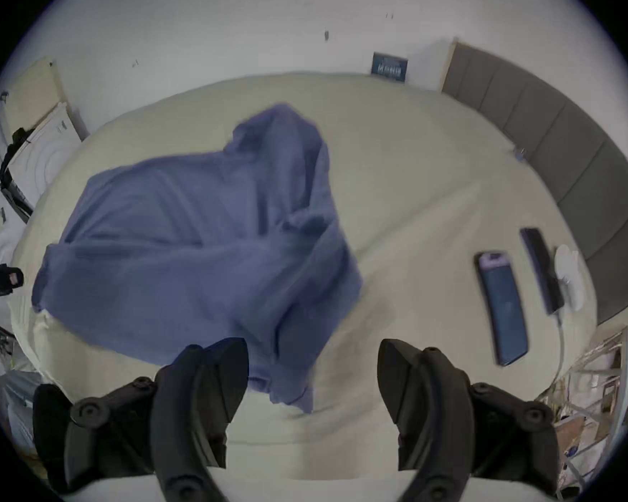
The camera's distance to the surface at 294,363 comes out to 16.7 centimetres.
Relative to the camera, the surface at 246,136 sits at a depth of 29.1 centimetres.
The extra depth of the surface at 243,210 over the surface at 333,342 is 7.7 centimetres.
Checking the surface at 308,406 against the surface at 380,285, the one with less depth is the surface at 308,406.
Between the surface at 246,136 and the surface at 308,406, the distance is 37.1 centimetres.
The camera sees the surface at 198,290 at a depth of 20.5 centimetres.
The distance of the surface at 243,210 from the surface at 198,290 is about 11.5 centimetres.
